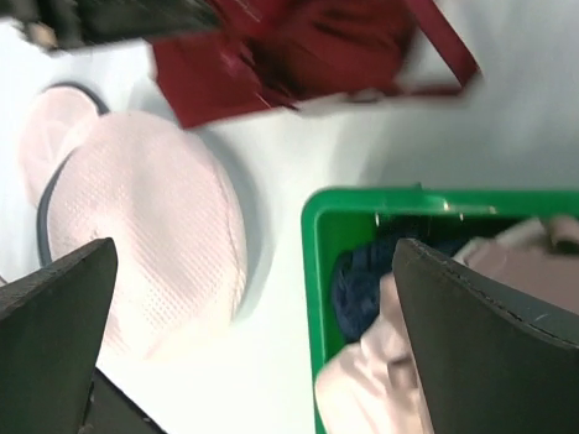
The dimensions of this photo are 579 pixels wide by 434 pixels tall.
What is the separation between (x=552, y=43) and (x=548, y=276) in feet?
0.426

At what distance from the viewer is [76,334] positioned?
11.6 cm

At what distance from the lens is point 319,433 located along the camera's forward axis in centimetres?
29.4

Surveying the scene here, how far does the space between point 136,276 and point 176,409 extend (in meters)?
0.186

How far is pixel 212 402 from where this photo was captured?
42.6 cm

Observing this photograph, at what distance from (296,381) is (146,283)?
0.137 meters

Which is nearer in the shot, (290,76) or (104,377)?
(290,76)

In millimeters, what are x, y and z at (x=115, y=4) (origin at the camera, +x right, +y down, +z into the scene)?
(-98, -119, 257)

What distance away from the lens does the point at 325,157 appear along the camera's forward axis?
330 millimetres

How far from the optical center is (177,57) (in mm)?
279

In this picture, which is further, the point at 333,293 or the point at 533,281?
the point at 333,293

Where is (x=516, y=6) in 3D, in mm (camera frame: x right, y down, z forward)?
(120, -112, 257)

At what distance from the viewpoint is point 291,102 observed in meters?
0.278

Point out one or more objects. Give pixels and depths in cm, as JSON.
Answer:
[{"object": "bag", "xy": [147, 228], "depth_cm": 34.1}, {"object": "bra", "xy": [277, 5], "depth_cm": 24.8}]

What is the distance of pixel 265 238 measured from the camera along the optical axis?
0.364 m

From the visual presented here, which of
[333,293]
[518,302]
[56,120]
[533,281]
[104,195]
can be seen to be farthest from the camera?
[56,120]

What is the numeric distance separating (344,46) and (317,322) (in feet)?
0.500

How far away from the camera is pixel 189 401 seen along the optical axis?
440 millimetres
